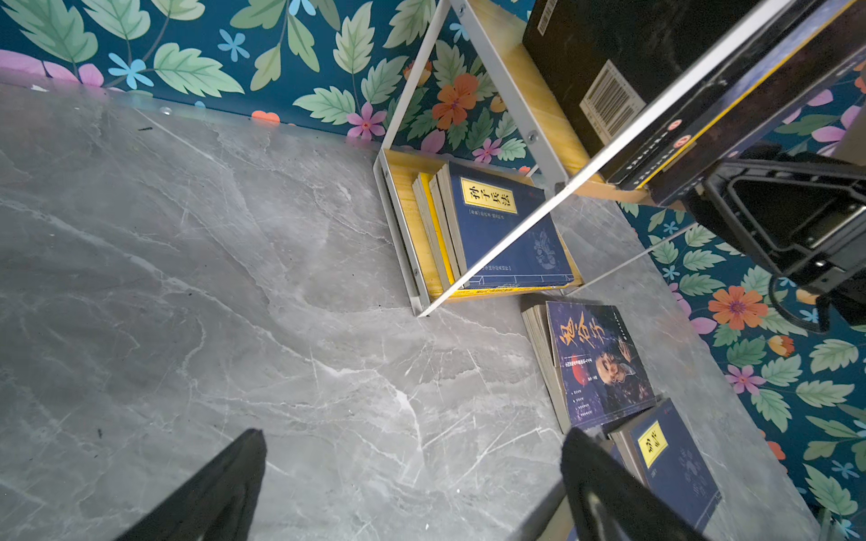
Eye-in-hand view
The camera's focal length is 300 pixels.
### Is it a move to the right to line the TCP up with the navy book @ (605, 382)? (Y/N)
Y

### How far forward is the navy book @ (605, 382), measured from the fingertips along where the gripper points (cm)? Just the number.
25.0

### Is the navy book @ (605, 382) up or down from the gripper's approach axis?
down

